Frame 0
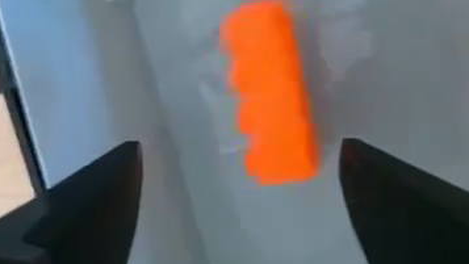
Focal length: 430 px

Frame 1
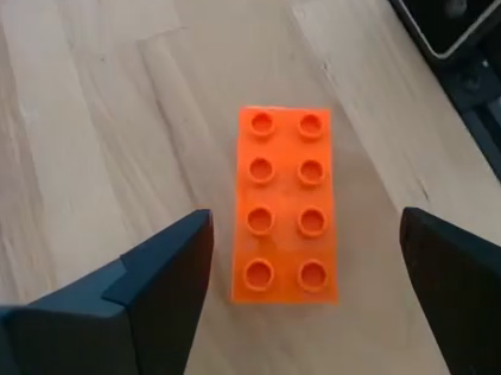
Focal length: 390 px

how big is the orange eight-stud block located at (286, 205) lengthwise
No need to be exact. In the real world, the longest dimension of the orange eight-stud block located at (286, 205) is about 6 centimeters.
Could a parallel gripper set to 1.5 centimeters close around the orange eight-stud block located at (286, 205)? Nope.
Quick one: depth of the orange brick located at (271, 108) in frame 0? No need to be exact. The camera sees the orange brick located at (271, 108) in frame 0 at a depth of 16 centimeters.
